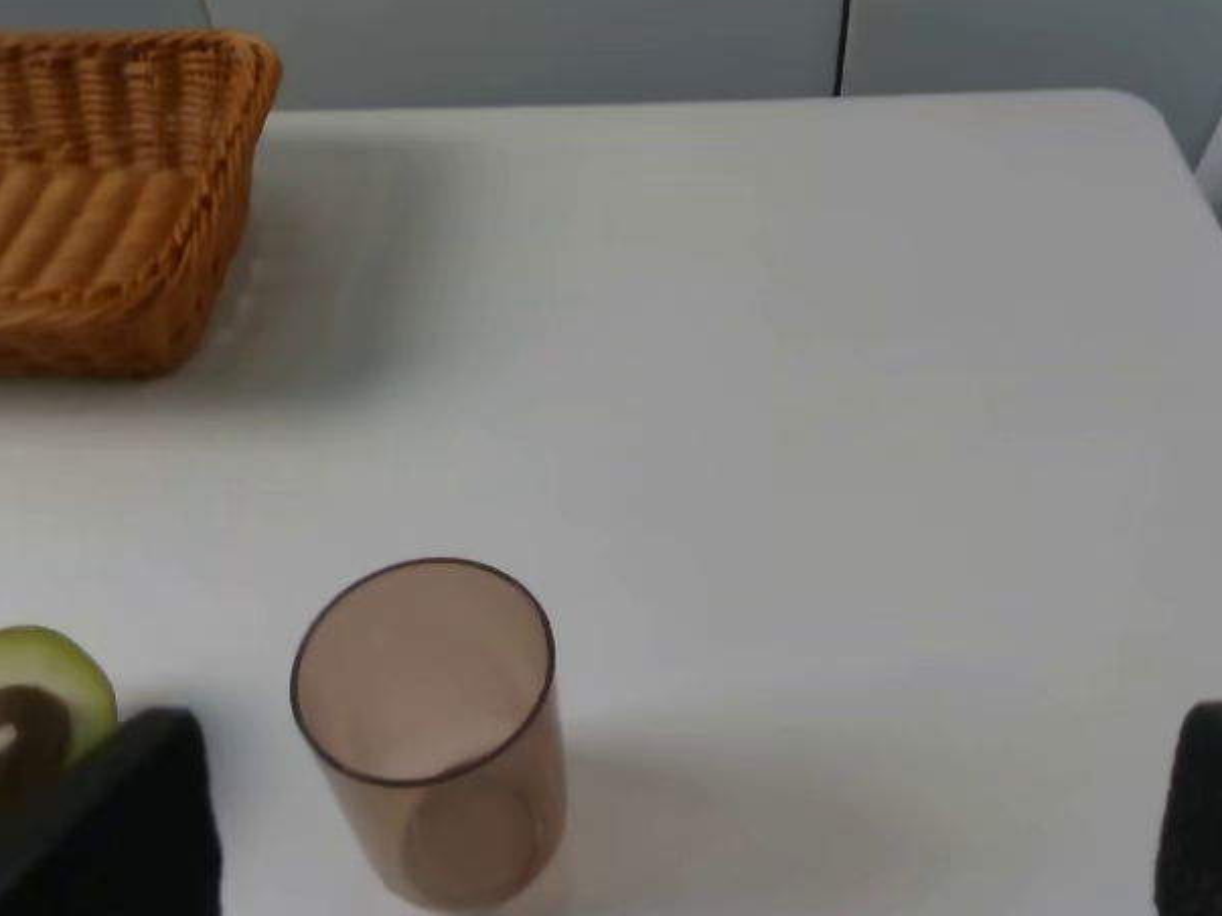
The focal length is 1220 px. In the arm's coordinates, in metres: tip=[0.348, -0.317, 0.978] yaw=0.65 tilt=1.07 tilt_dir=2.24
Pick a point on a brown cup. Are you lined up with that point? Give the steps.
Brown cup: at (428, 728)
Spot straight below the gripper: below the image
Error right in the image ~ -0.084 m
Error up in the image ~ 0.128 m
Image right, in the arm's axes = (cos(yaw), sin(yaw)) = (cos(0.65), sin(0.65)) = (0.796, 0.605)
Image up, in the arm's axes = (-sin(yaw), cos(yaw)) = (-0.605, 0.796)
Move = error right * image right + error up * image up = -0.084 * (0.796, 0.605) + 0.128 * (-0.605, 0.796) = (-0.144, 0.051) m
Goal = tip + move = (0.348, -0.317) + (-0.144, 0.051) = (0.204, -0.266) m
Length of the move = sqrt((-0.144)**2 + 0.051**2) = 0.153 m
Lined up (within 0.02 m)? 0.153 >= 0.02, so no
